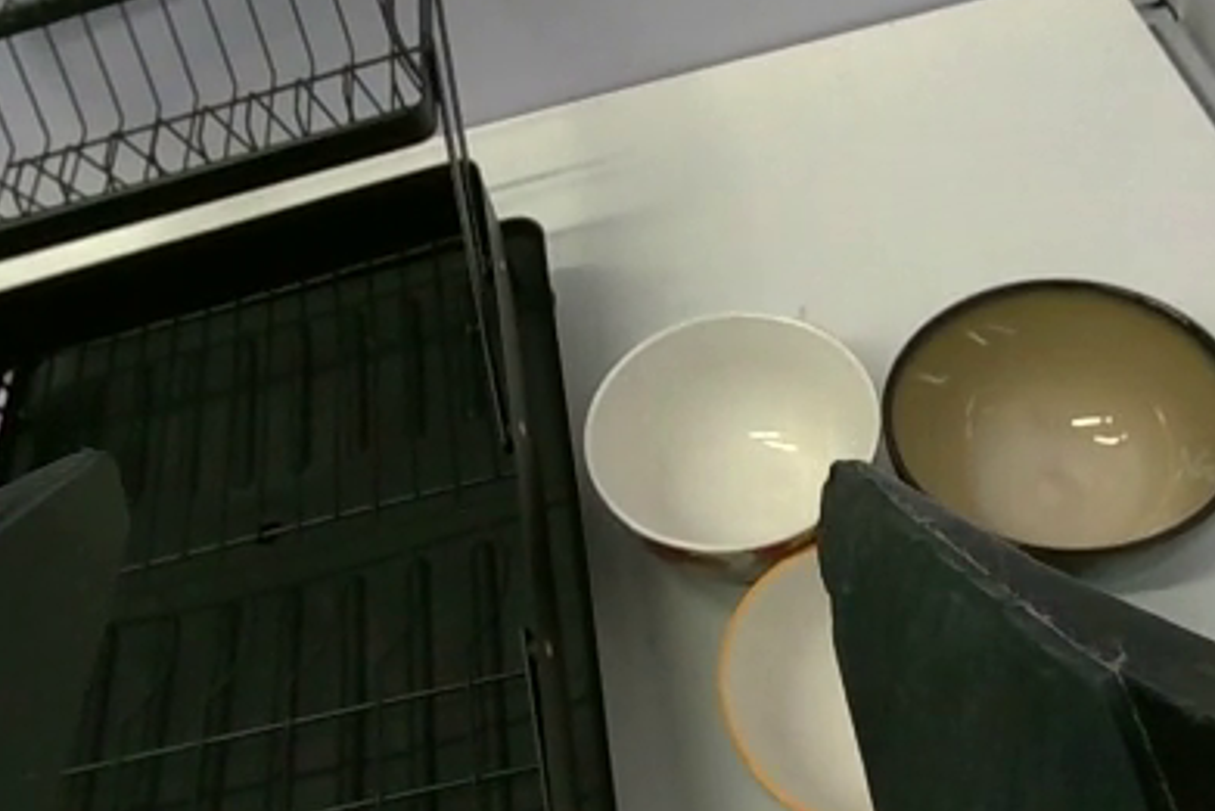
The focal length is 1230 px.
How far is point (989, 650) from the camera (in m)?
0.095
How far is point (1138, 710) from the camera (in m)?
0.075
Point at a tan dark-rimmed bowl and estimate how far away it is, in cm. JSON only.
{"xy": [1064, 411], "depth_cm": 47.4}
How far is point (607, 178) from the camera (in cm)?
68.5
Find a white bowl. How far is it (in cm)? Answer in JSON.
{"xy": [719, 421], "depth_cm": 52.4}
